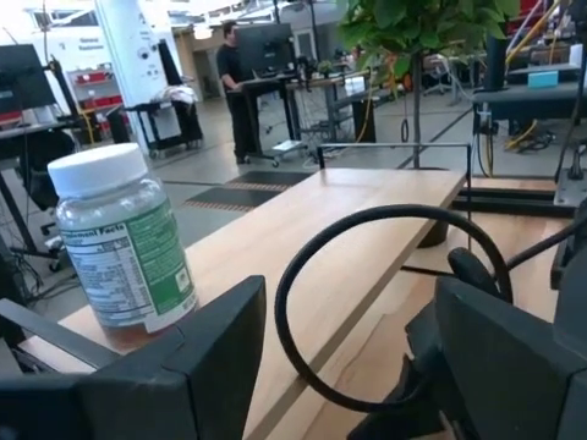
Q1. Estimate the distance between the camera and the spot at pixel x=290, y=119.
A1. 457.5 cm

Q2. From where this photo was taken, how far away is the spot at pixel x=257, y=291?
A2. 9.5 cm

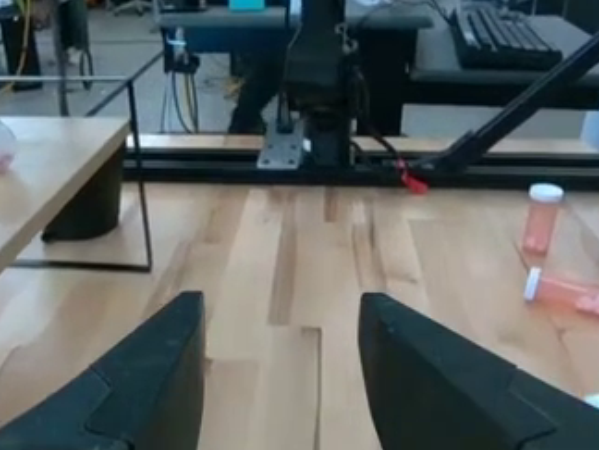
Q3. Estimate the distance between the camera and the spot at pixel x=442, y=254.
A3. 58.2 cm

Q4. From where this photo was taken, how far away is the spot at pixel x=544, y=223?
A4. 58.0 cm

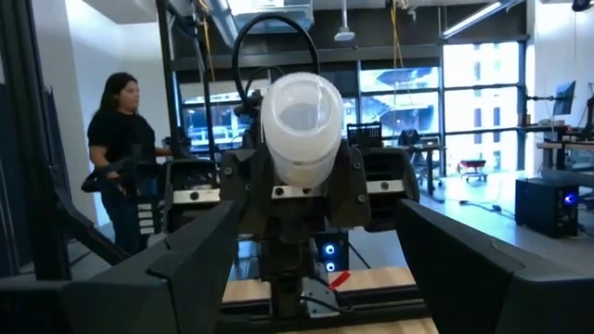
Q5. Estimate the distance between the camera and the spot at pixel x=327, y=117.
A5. 11.1 cm

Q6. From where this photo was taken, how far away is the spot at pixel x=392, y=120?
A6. 459.2 cm

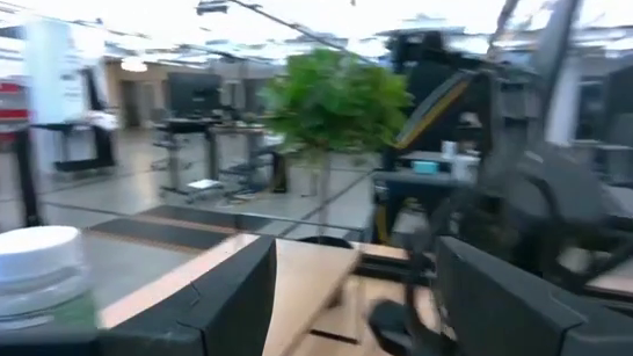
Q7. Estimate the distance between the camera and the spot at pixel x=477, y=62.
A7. 112.5 cm

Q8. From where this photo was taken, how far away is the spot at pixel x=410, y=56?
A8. 111.0 cm

